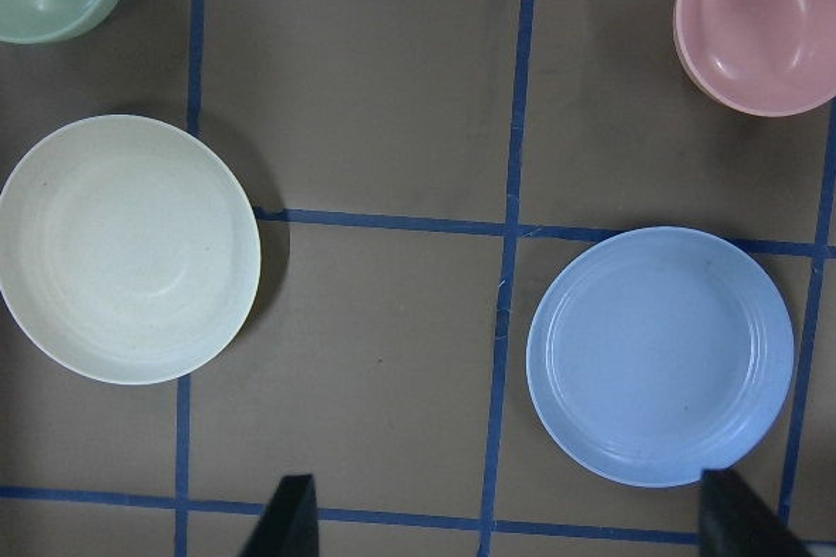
the blue plate at column 661, row 358 z distance from camera: 0.515 meters.
the blue plate at column 661, row 358 lateral position vs fingertips: Right 0.148 meters.
